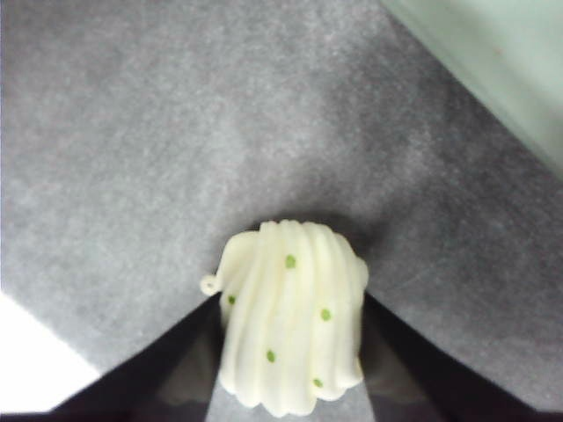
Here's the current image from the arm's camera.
pixel (60, 346) vs pixel (115, 406) closest - Pixel (115, 406)
depth at pixel (540, 113) - 4.8 in
measured distance pixel (427, 92) to pixel (171, 34) - 3.2 in
